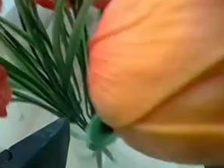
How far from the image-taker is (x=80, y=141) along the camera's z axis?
33.5cm

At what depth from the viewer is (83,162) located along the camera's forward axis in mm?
319

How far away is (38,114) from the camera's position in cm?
35.8

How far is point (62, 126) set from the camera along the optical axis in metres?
0.09

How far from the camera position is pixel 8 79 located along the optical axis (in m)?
0.12

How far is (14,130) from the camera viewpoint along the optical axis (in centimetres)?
34.4

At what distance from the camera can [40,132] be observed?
0.09 m
